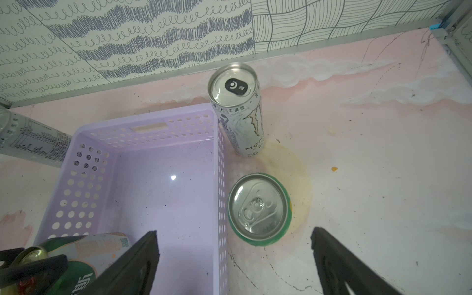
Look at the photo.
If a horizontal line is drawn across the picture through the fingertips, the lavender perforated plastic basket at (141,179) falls above it.
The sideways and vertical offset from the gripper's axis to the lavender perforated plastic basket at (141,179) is 17.8 centimeters left and 11.0 centimeters down.
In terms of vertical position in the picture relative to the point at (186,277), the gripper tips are further up.
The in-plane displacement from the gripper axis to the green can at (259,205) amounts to 2.3 centimeters right and 2.8 centimeters down.
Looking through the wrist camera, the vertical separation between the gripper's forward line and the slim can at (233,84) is 6.3 centimeters up.
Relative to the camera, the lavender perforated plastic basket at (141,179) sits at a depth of 31.6 centimeters.
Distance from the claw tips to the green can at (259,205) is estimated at 6.3 centimeters.
